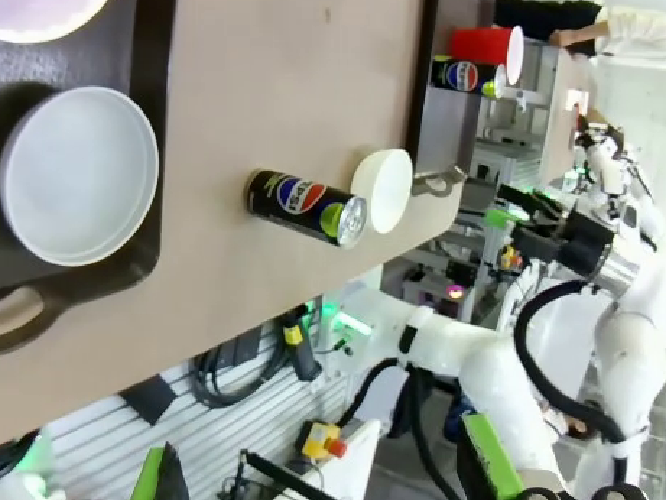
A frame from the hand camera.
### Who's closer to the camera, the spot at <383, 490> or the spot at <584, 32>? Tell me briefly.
The spot at <584, 32>, by the look of it.

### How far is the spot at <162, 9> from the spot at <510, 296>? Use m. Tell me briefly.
Just about 1.89 m.

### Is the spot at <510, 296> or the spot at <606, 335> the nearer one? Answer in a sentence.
The spot at <606, 335> sits closer.

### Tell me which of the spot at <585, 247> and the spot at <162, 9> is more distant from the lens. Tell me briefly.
the spot at <585, 247>

